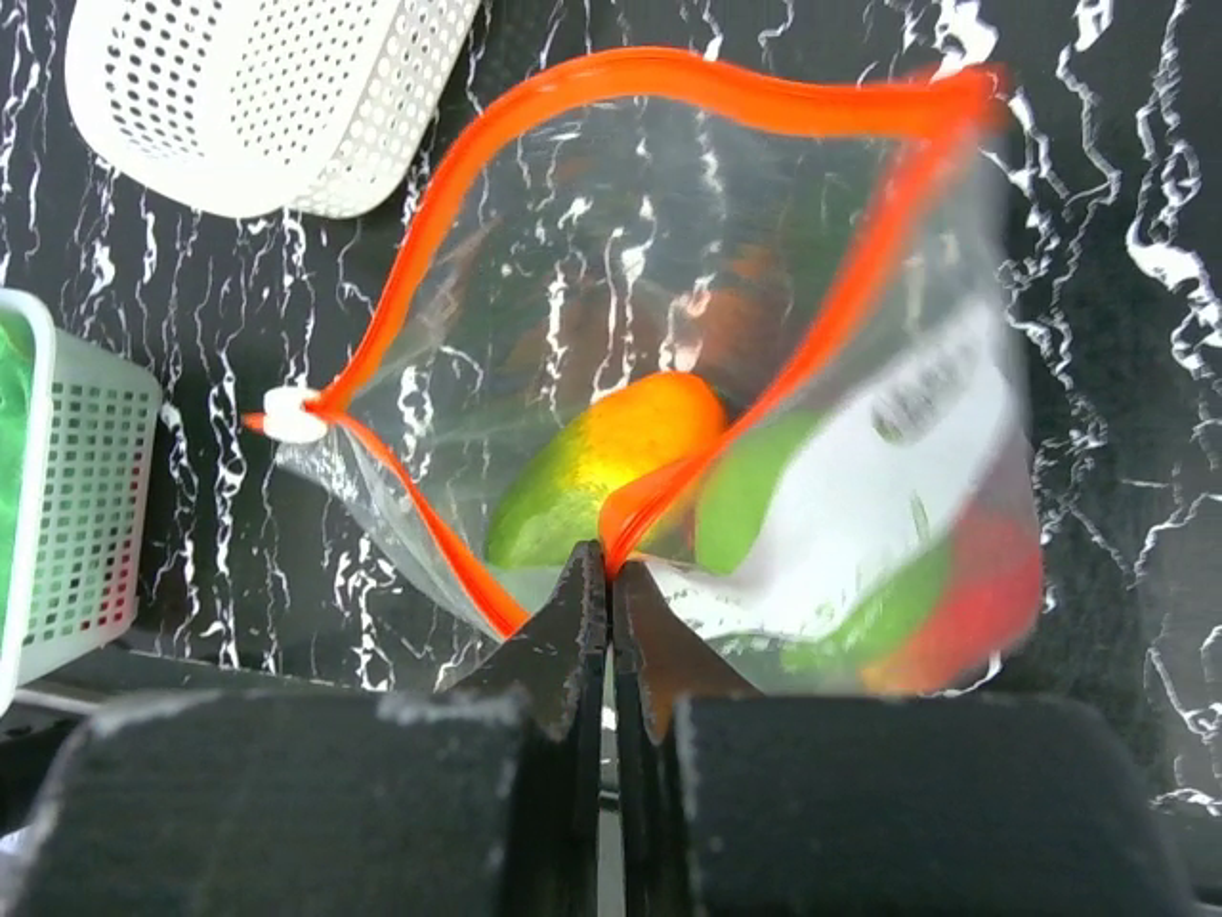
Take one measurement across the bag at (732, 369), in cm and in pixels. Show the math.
Physical span ≈ 37.3 cm
Edge pixels: (361, 345), (1018, 388)
Span in the image = √((1018 − 361)² + (388 − 345)²) = 658 px
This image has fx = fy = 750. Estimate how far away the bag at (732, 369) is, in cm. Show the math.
Distance = focal length × physical span ÷ span in the image = 750 × 37.3 ÷ 658 = 42.5 cm
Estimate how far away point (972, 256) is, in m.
0.343
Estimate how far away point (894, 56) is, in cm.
36.0
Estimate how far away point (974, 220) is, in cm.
34.4
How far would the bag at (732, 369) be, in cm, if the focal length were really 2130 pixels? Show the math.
Distance = focal length × physical span ÷ span in the image = 2130 × 37.3 ÷ 658 = 120.7 cm
